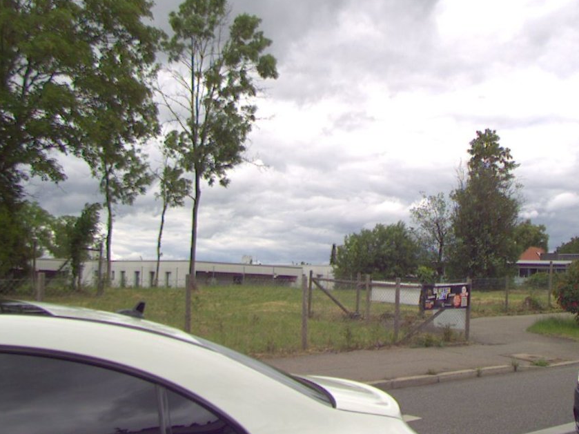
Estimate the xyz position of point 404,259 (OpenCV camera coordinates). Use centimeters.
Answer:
(960, 343, 5619)

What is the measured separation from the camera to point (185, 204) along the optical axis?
41732 millimetres

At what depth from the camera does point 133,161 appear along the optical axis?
38.8 m

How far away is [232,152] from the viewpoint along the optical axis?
3210cm

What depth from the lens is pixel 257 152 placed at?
34893 millimetres

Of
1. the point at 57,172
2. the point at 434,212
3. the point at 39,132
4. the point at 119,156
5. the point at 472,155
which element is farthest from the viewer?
the point at 472,155

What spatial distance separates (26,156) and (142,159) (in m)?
13.1

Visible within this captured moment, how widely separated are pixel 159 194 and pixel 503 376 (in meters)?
33.2

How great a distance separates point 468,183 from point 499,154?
6764 mm

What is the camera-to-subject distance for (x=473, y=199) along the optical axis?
190ft

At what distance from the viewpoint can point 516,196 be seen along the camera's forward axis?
2651 inches

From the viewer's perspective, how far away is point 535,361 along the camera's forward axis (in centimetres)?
1177

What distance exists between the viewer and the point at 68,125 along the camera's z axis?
29404 mm

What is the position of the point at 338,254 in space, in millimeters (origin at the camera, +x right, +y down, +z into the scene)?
(4003, 2957, 55186)

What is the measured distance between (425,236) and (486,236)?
5.17 meters

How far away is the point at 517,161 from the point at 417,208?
43.3 feet

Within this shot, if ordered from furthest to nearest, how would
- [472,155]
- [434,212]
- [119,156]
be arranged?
1. [472,155]
2. [434,212]
3. [119,156]

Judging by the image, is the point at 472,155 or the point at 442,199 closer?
the point at 442,199

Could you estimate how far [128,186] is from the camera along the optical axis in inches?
1569

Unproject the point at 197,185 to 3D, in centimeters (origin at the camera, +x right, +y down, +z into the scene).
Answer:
(-438, -139, 3363)

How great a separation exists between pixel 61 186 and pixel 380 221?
35.1m

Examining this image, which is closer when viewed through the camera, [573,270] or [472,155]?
[573,270]

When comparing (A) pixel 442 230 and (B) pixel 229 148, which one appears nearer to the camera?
(B) pixel 229 148
